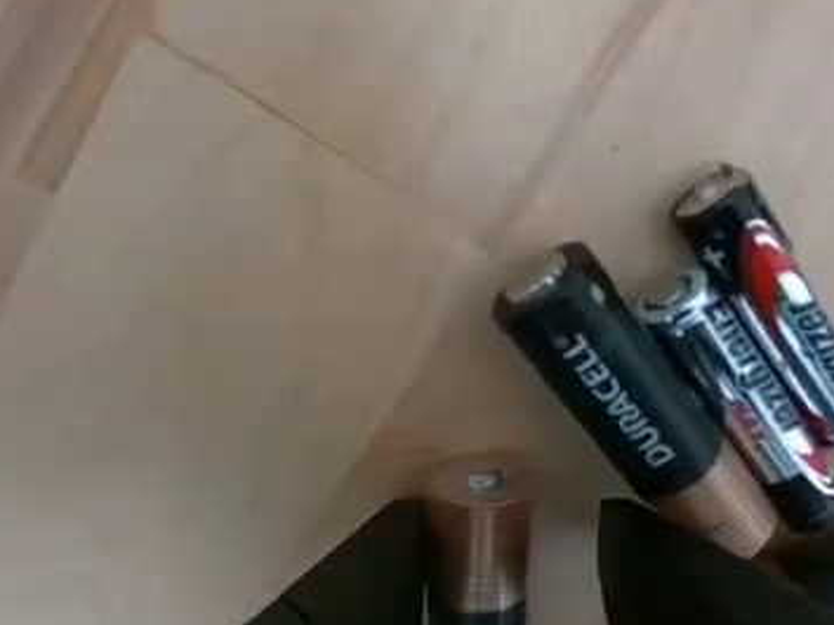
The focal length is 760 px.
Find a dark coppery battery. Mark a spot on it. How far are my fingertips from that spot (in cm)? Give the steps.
Where the fingertips would meet: at (509, 530), depth ≈ 10.9 cm
Dark coppery battery: at (474, 494), depth ≈ 9.3 cm
Ahead = object depth - fingertip depth = 9.3 - 10.9 = -1.6 cm
Right of the fingertips ≈ -0.6 cm
Down from the fingertips ≈ -0.7 cm
Distance = √(ahead² + right² + down²) = √((-1.6)² + (-0.6)² + (-0.7)²) = 1.8 cm
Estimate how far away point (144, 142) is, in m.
0.08
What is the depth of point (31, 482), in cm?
9.0
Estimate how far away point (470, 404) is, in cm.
9.4
